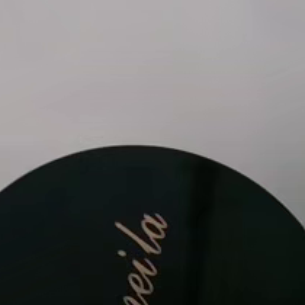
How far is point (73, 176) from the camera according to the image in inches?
3.52

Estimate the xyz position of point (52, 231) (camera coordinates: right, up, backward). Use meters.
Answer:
(-0.015, -0.012, -0.083)

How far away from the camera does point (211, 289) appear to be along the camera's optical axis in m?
0.08

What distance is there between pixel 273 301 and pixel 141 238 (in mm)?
20

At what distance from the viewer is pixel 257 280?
0.08 metres

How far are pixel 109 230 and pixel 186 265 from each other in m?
0.01

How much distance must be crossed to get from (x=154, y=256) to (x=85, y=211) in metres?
0.01

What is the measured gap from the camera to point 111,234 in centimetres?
8.3

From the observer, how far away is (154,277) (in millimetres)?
80

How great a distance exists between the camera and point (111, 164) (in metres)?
0.09

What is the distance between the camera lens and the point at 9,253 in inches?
3.19

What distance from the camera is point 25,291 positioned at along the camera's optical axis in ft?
0.25

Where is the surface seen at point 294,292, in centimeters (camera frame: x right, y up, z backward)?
(2.0, -2.0, -8.2)

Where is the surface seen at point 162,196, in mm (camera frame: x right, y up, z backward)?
(1, -7, -88)

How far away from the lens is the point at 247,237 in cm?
8.6
